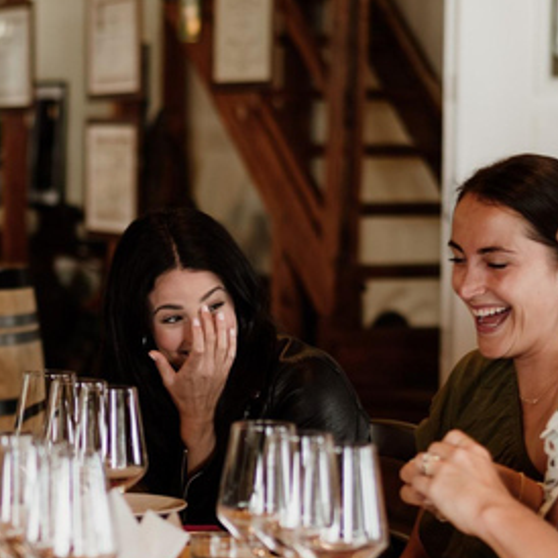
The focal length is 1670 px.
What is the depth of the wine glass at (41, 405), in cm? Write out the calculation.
Edges: (41, 372), (40, 434)
Actual size ≈ 9.8 cm
Size in pixels = √((41 − 40)² + (434 − 372)²) = 62 px
Depth = focal length × actual size / size in pixels = 1670 × 9.8 / 62 = 264.0 cm
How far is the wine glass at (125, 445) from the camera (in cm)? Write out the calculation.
Edges: (123, 386), (126, 492)
Actual size ≈ 14.7 cm
Size in pixels = √((126 − 123)² + (492 − 386)²) = 106 px
Depth = focal length × actual size / size in pixels = 1670 × 14.7 / 106 = 231.6 cm
